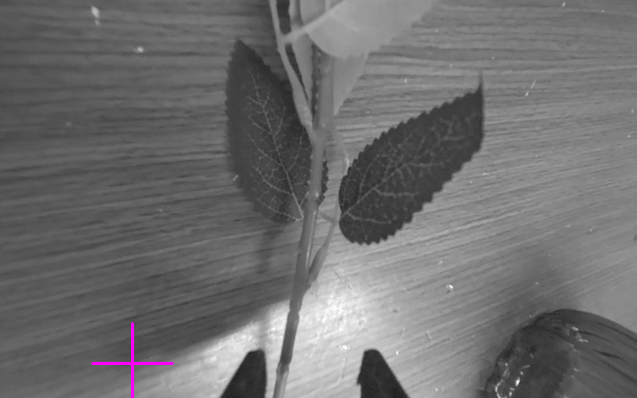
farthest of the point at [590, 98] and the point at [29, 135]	point at [590, 98]
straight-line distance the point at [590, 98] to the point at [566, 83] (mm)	24
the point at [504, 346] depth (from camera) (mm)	175
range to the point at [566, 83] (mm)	161
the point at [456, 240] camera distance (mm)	146
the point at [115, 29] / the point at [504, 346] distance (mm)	228
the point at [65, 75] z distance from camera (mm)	78
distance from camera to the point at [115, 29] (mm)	81
